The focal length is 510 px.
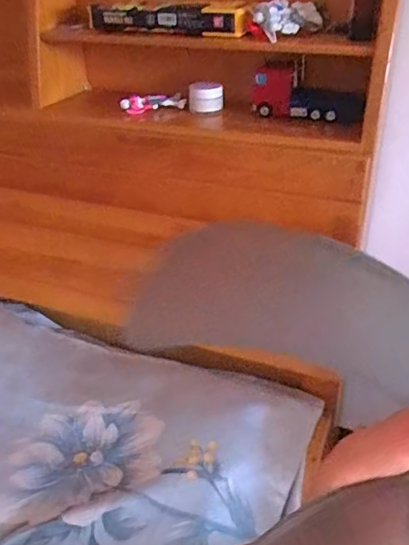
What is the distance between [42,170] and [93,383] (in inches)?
13.94

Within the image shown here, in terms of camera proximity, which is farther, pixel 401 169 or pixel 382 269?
pixel 401 169

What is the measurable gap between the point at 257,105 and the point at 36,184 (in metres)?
0.394

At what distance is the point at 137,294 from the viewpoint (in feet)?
2.921

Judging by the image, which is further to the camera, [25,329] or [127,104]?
[25,329]

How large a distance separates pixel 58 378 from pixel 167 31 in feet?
1.837

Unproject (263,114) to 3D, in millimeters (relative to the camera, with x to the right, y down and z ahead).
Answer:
(88, -235, 748)

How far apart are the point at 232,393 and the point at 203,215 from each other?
276 mm

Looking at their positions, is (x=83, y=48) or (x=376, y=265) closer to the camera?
(x=376, y=265)

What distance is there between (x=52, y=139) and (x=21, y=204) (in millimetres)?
163

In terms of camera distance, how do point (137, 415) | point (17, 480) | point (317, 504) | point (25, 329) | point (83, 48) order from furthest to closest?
point (25, 329) > point (83, 48) > point (137, 415) > point (17, 480) > point (317, 504)

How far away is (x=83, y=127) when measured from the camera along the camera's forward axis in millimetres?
835

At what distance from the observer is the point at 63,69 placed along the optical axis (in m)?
0.913

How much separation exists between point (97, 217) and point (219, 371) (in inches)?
12.60

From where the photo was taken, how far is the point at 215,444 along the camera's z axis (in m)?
0.706

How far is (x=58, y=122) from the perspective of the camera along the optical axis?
2.796 feet

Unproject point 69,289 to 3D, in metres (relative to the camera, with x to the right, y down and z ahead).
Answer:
(-0.247, 0.030, 0.942)

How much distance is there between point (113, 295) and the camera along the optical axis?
0.898 metres

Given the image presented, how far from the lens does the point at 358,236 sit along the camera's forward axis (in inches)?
28.56

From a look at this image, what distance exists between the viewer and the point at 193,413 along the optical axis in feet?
2.468

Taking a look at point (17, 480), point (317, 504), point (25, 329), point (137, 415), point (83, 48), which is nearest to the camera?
point (317, 504)

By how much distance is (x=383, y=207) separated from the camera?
85.4 cm

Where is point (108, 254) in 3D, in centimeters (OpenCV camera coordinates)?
(-16.1, -3.1, 85.8)
